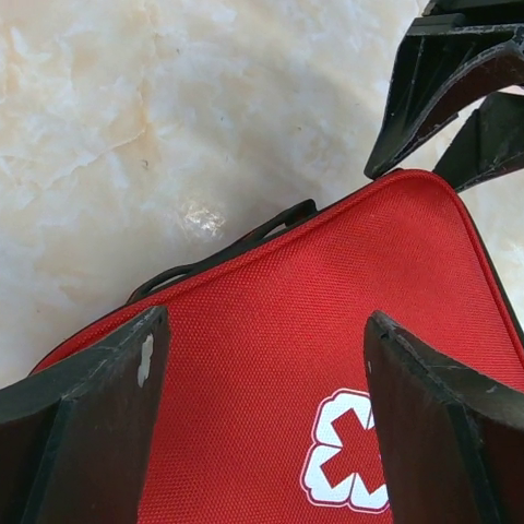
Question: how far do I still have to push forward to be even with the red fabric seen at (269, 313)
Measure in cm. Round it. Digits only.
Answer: 4

